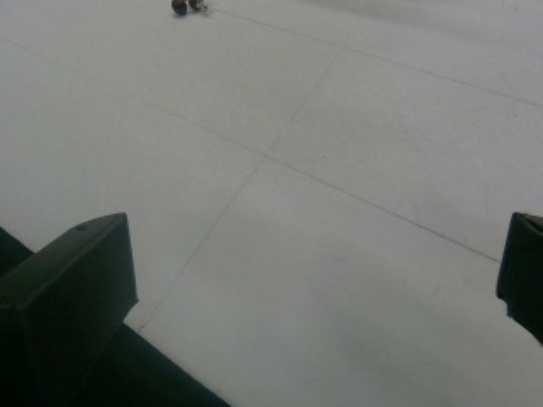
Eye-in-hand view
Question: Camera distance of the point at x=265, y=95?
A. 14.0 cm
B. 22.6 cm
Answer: B

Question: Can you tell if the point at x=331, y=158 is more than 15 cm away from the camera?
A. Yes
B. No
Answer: A

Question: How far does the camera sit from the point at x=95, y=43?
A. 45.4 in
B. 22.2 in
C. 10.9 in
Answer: C

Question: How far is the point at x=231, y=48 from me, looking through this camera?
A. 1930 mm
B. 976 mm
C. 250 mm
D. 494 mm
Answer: C

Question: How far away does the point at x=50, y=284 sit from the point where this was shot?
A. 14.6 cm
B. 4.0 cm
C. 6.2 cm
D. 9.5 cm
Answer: C

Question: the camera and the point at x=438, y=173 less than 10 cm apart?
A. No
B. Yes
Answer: A

